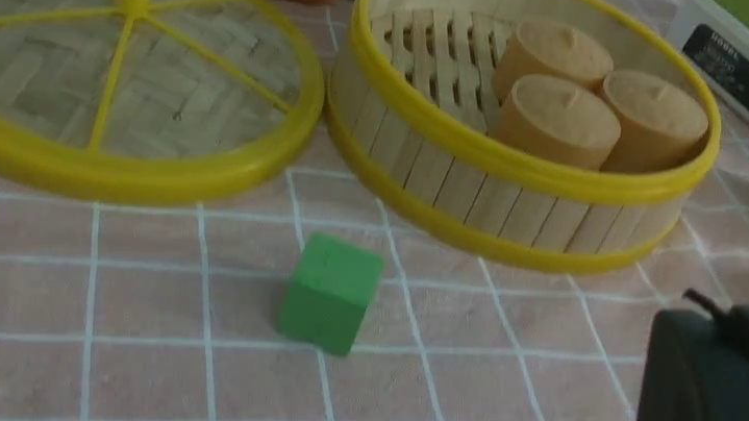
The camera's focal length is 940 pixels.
Q: If the robot must push one through a tight opening, which is the safer choice, the basket at (535,214) or the green cube at (336,273)?
A: The green cube.
Q: Suppose the basket at (535,214) gets nudged to the left in the picture; would it end up more centred?
A: Yes.
Q: Would the part of the basket at (535,214) survive a crop that discards the left half of the image?
A: Yes.
